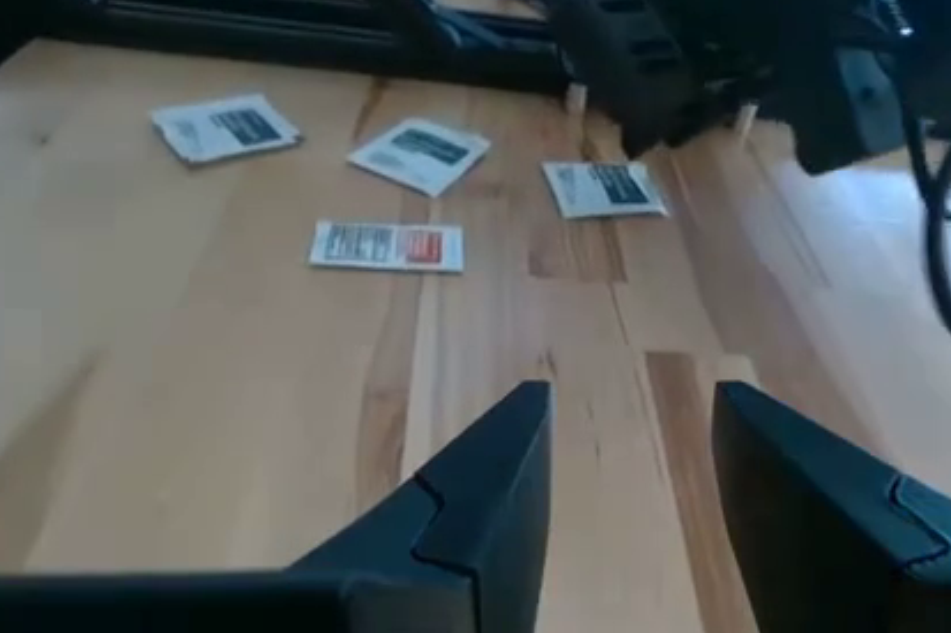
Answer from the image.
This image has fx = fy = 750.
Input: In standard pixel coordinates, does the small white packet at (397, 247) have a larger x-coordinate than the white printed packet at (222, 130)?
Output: yes
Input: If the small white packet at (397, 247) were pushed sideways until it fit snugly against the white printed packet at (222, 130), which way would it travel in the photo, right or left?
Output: left
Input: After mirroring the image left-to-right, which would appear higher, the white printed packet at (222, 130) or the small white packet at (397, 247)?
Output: the white printed packet
